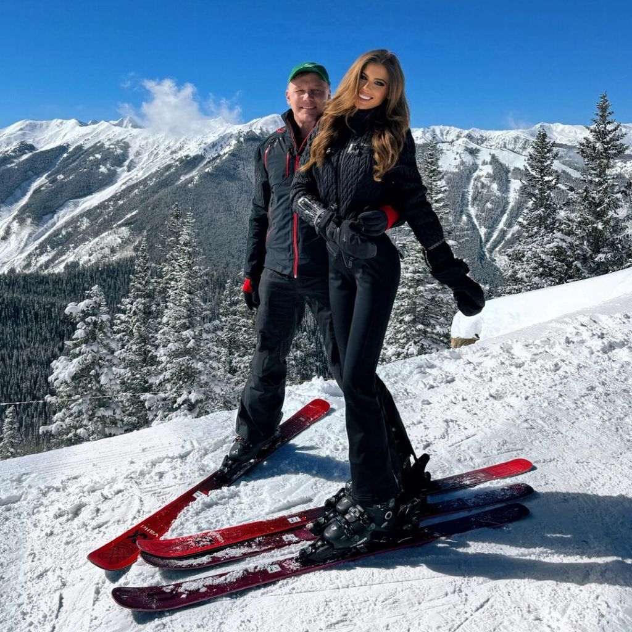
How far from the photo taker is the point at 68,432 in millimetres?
18688

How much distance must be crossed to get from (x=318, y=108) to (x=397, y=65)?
74 cm

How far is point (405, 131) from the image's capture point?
241cm

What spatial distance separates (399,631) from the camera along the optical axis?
6.88ft

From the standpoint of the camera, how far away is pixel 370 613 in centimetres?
220

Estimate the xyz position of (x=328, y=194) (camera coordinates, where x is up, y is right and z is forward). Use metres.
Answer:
(0.68, 0.07, 2.57)

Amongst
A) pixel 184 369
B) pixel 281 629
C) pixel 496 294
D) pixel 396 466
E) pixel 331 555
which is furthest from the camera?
pixel 496 294

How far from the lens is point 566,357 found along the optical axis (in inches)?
211

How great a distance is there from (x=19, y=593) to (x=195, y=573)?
93 cm

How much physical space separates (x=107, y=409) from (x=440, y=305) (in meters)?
14.2

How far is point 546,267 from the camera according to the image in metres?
20.3

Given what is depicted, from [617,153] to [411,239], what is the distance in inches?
423

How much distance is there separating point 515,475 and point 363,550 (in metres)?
1.41

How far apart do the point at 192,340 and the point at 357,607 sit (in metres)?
18.0

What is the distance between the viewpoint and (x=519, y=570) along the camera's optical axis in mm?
2449

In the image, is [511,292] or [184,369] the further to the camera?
[511,292]

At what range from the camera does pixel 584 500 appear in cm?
304

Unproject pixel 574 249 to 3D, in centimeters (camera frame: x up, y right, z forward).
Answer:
(284, 1095, 1964)

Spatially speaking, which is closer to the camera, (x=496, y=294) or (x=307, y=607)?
(x=307, y=607)

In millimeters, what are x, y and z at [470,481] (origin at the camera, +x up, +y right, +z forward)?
(-1182, 1107, 3318)

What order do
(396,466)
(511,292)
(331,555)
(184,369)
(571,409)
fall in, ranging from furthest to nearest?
(511,292) → (184,369) → (571,409) → (396,466) → (331,555)

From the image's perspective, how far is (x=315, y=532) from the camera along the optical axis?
2.77m

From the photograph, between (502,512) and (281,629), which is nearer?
(281,629)
